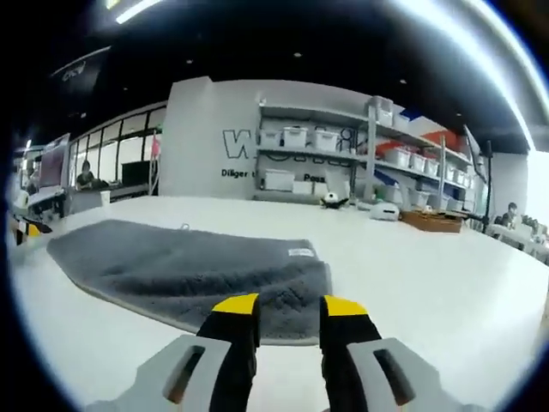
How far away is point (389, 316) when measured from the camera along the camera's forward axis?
0.185 meters

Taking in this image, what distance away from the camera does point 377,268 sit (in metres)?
0.328

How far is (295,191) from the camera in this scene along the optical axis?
2.320 metres

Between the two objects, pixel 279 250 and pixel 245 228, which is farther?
pixel 245 228

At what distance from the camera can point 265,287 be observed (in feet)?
0.726

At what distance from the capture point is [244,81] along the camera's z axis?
2.350 m

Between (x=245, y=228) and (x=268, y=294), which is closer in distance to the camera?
(x=268, y=294)

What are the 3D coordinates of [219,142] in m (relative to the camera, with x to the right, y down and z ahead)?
(-1.023, -1.144, 2.554)

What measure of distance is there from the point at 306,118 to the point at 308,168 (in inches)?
30.70

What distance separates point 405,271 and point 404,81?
2987mm

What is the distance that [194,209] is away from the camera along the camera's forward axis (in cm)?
75.3

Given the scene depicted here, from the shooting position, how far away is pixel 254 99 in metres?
2.439

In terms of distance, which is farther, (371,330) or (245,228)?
(245,228)

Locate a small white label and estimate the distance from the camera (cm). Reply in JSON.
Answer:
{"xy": [300, 251], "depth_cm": 38.1}

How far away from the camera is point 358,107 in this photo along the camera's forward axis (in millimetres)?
2507

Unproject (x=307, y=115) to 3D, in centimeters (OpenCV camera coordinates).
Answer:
(31.7, -136.7, 221.3)

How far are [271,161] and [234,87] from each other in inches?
57.90

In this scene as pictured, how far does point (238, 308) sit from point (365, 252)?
394mm

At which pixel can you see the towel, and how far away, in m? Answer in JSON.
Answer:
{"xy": [184, 262], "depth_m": 0.282}
